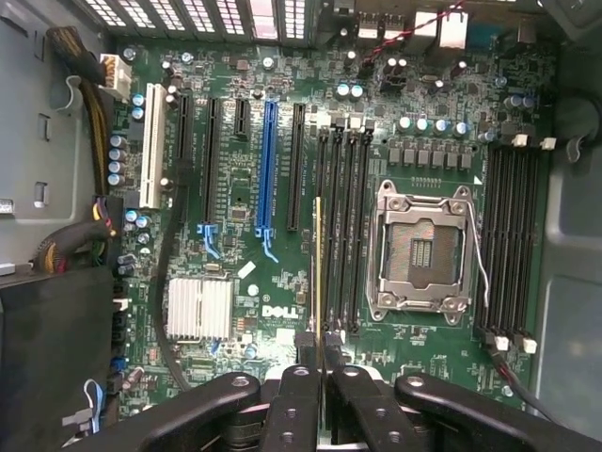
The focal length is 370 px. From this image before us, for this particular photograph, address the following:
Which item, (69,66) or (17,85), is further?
(69,66)

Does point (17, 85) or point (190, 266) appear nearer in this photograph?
point (17, 85)

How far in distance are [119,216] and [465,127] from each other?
10.07 inches

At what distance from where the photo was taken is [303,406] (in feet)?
0.290

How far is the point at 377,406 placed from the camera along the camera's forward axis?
88 mm

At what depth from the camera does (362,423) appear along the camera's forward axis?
0.268 ft

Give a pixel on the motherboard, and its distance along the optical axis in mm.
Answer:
(235,103), 270 mm

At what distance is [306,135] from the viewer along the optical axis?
271mm

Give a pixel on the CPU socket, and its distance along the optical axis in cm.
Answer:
[420, 250], 27.3 cm

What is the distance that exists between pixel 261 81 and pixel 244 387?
0.754 feet

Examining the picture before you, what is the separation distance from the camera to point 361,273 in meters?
0.274

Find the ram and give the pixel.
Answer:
(319,272)

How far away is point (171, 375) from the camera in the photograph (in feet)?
0.904

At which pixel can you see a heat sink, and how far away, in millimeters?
(198, 309), 268 millimeters

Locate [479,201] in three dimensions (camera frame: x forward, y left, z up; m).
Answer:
(0.274, -0.133, 0.021)

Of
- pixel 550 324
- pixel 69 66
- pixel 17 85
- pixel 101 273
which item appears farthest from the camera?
pixel 550 324

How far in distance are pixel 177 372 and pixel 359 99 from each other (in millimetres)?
241

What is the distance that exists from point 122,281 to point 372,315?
188 millimetres

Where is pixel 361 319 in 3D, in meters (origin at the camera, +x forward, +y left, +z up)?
(0.276, -0.046, -0.066)

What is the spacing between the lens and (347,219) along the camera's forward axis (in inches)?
10.70

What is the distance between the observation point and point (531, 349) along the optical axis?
260mm
